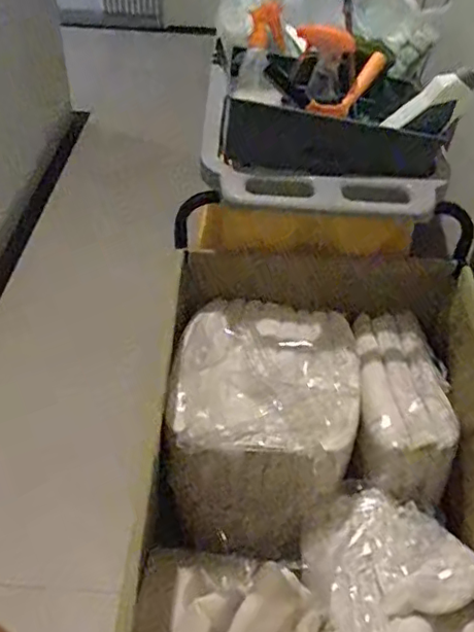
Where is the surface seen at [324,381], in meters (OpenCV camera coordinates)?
(0.153, 0.114, 1.076)

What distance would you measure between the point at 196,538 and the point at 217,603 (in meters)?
0.223

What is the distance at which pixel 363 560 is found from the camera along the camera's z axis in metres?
1.072

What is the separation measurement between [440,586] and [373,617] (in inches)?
4.75

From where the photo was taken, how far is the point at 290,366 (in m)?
1.210

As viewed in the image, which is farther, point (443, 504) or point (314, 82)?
point (443, 504)

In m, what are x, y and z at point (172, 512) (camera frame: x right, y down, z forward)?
(-0.131, 0.399, 1.257)

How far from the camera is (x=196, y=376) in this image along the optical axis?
43.18 inches

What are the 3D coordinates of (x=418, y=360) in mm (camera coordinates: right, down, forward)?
(353, 86, 1191)

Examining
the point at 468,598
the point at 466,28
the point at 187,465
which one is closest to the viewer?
the point at 468,598

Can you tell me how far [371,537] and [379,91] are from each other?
0.850m

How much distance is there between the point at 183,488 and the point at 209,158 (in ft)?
2.182

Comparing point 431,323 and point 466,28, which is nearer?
point 431,323

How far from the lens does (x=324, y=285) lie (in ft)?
4.186

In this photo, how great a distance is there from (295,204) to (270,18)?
1.215ft

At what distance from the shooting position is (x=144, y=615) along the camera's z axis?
1.176 m

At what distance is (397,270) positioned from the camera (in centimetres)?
123.7

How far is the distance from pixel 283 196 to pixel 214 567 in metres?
0.720

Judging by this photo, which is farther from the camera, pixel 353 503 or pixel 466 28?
pixel 466 28

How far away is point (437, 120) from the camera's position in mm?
1041

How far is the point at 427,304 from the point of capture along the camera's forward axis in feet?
4.117

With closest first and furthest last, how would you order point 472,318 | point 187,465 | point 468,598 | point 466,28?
point 468,598 → point 472,318 → point 187,465 → point 466,28

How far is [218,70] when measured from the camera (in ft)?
4.825
